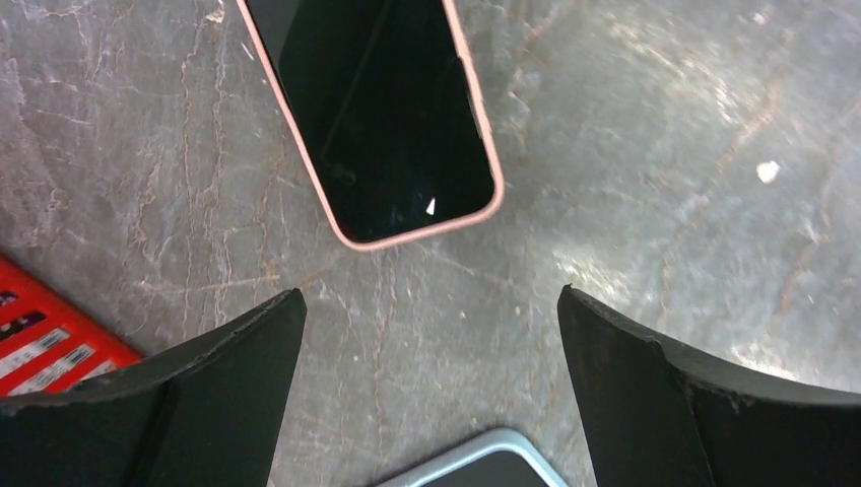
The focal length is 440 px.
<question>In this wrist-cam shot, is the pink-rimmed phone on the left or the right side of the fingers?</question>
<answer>left</answer>
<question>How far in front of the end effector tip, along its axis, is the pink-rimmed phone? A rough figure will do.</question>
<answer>about 3 in</answer>
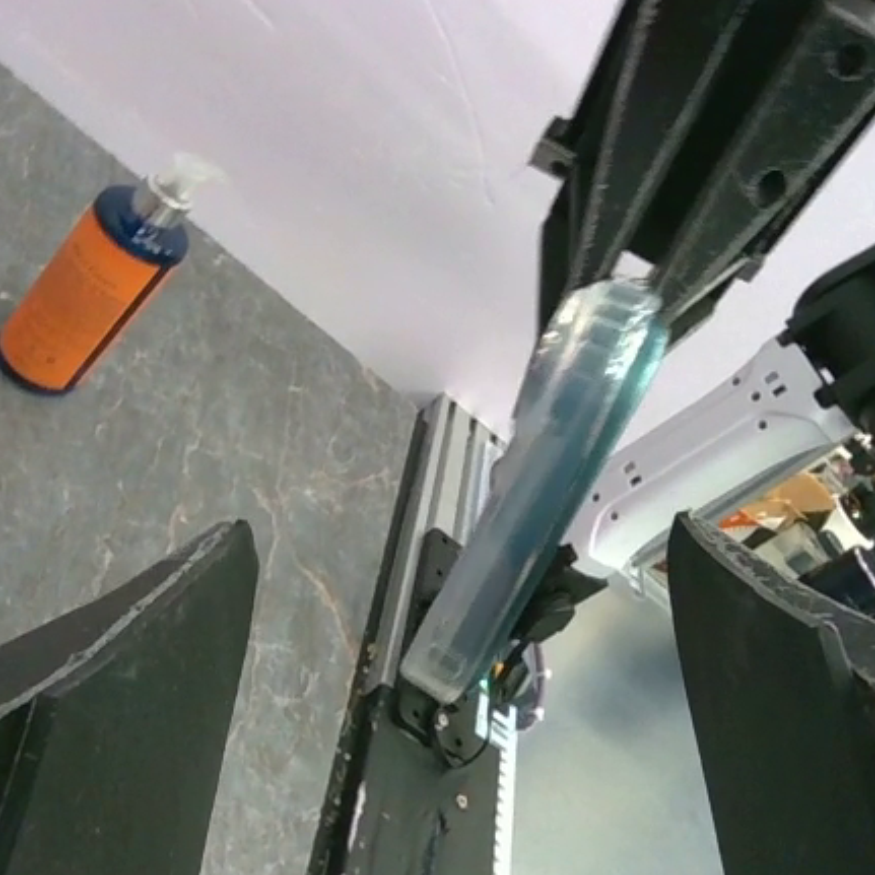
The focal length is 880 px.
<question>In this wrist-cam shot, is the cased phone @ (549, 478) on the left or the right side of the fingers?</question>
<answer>right</answer>
